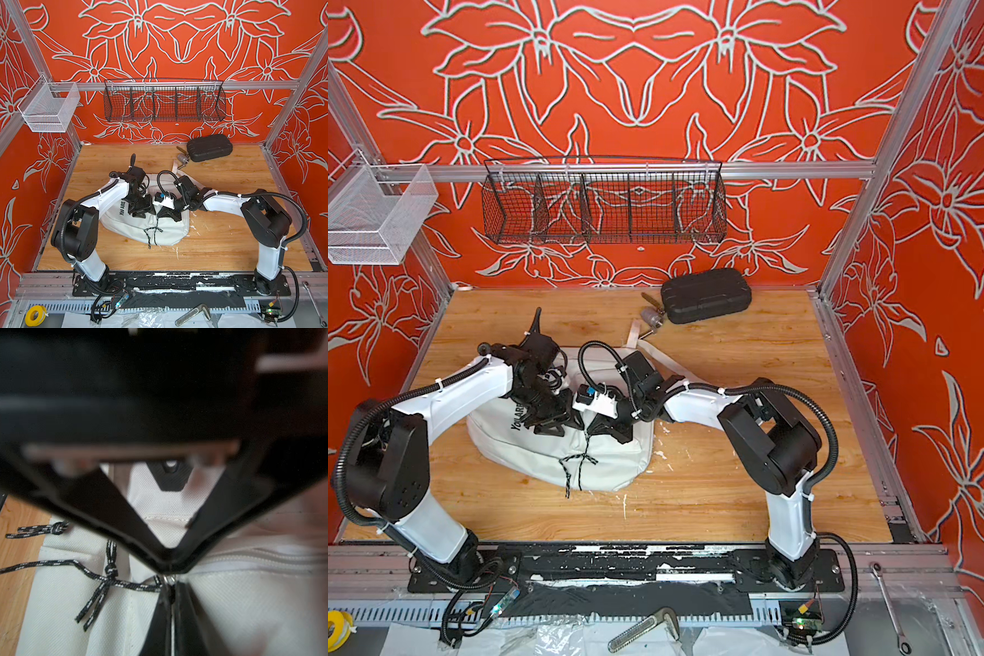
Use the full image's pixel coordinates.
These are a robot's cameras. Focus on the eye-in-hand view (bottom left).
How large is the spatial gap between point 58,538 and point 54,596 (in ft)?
0.13

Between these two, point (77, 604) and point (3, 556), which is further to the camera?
point (3, 556)

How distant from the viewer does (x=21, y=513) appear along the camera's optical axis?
0.21 meters

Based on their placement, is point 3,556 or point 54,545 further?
point 3,556

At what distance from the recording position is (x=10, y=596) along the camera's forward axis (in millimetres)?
175

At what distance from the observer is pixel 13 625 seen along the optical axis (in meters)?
0.17

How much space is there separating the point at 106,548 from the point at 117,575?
0.02 meters

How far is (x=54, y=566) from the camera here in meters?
0.15

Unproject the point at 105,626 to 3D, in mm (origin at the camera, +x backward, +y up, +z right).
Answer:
(-123, -79, -36)

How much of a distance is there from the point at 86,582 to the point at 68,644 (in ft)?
0.11

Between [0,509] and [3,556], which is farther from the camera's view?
[0,509]

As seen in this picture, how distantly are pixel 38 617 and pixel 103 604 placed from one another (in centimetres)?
5.3

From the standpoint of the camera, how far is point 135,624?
0.380 feet

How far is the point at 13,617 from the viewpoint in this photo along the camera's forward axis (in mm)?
167

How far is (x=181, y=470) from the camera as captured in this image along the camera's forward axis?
0.12m

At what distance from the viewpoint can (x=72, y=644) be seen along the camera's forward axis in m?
0.13

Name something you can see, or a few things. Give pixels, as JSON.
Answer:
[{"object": "cords", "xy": [43, 564]}]

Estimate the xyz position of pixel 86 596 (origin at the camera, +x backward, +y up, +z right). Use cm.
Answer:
(-13.4, -6.7, -5.3)
